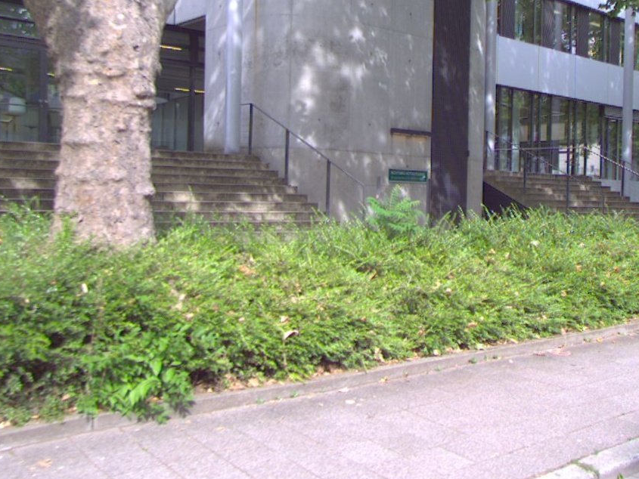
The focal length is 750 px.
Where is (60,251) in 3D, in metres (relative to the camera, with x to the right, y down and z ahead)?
(-1.62, 0.07, 4.82)

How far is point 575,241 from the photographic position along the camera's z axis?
9435mm

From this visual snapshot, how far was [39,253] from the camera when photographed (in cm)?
435

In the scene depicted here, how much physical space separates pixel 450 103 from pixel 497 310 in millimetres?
11601

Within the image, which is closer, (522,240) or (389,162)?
(522,240)

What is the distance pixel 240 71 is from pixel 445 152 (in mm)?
5463

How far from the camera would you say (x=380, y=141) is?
16.6 metres

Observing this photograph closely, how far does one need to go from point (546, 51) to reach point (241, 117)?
53.6 ft

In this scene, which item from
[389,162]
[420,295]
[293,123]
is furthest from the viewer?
[389,162]

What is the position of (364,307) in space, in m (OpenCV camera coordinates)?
(0.36, 0.52, 5.94)

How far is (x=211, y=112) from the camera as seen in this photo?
17.2 m

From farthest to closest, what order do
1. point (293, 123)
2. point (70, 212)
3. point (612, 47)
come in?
point (612, 47)
point (293, 123)
point (70, 212)

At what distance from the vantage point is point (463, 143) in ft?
59.8

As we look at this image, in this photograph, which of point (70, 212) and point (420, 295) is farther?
point (420, 295)

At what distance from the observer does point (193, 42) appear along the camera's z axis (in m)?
19.2

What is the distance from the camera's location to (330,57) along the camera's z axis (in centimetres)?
1563

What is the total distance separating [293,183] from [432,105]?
13.8 feet

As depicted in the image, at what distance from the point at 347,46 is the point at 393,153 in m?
2.56

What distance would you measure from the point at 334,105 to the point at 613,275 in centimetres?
842

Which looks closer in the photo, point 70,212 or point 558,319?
point 70,212

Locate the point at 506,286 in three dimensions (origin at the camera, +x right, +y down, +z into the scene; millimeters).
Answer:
(1872, 451, 7451)

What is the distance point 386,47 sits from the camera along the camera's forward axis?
54.2 feet

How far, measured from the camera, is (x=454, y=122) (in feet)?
59.2
